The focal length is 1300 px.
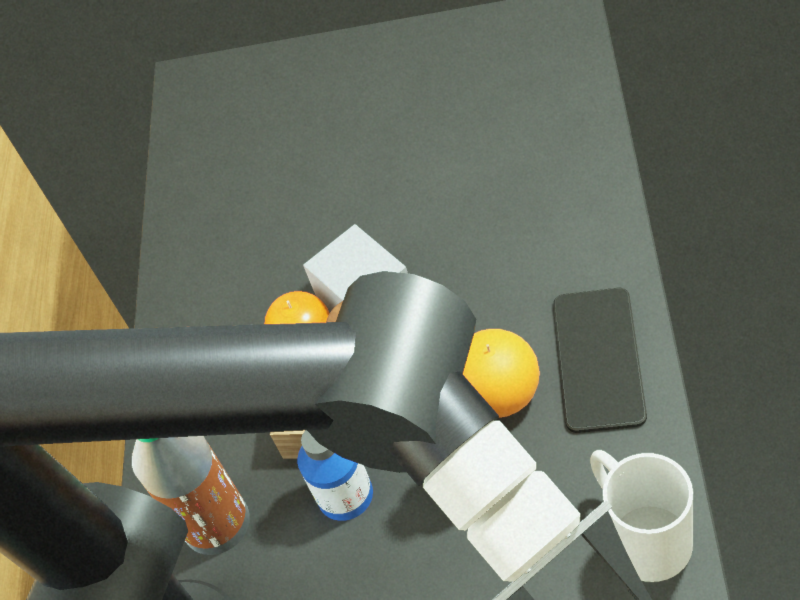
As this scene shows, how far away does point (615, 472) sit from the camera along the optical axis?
1.083 meters

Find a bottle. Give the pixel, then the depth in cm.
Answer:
(334, 480), 114.8 cm

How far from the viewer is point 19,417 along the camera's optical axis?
2.614ft

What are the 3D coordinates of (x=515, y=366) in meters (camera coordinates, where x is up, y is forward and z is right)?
(-0.061, 1.188, 0.105)

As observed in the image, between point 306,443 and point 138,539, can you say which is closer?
point 138,539

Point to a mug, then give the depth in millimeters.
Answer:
(649, 506), 1158 millimeters

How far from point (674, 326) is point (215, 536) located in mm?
1202

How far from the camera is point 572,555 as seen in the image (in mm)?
1149

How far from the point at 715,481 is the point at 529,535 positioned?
1256 millimetres

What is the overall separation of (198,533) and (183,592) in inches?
4.33

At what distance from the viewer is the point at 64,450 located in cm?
176.2

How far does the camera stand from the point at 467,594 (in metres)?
1.146

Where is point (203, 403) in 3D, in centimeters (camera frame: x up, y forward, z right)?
(-6.5, 82.3, -12.4)

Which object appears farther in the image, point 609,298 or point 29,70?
point 29,70

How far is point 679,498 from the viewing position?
111.2 cm

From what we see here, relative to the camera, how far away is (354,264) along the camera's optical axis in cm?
129.1

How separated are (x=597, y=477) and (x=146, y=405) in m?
0.478

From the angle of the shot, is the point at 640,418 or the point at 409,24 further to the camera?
the point at 409,24

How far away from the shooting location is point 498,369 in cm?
118.5
